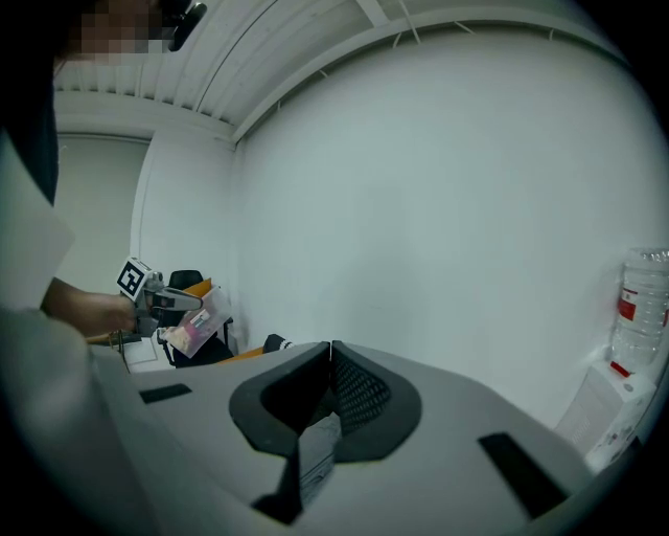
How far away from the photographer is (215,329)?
3.607 ft

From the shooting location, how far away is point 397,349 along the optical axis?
61.5cm

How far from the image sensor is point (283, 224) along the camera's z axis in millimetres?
1042

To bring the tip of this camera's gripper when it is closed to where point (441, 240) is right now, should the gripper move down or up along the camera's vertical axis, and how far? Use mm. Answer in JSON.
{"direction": "up", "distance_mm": 148}

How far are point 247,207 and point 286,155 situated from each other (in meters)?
0.665

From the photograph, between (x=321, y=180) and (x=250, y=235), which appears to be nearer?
(x=321, y=180)

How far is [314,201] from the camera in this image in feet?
2.861

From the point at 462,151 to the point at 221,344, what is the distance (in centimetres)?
213.0

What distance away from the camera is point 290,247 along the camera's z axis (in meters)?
1.005

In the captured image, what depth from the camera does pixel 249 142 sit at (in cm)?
147.6

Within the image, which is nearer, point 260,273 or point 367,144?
point 367,144

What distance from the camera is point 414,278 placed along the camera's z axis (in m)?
0.578

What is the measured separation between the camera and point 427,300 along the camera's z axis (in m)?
0.550

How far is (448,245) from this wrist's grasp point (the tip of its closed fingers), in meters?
0.591

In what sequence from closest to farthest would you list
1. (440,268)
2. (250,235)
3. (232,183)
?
(440,268)
(250,235)
(232,183)

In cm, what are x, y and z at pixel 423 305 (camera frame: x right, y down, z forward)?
(34.8, 15.1, 55.7)

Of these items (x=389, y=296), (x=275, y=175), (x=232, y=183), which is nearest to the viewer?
(x=389, y=296)

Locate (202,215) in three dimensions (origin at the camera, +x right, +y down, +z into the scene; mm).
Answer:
(-1385, -538, 1348)

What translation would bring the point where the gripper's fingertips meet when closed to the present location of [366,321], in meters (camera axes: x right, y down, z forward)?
(0.158, 0.204, 0.596)

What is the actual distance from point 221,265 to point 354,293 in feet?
5.089

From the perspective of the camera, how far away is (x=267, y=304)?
1.200 metres

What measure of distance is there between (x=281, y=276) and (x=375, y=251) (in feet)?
2.250

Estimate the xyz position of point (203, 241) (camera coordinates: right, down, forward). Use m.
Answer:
(-1.361, -0.260, 1.373)

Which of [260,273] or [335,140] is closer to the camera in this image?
[335,140]

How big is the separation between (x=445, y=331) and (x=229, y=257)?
76.70 inches

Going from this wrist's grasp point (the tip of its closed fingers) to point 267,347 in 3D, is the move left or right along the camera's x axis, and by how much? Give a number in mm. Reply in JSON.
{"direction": "left", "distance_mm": 501}

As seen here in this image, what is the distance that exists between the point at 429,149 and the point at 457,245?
40.8cm
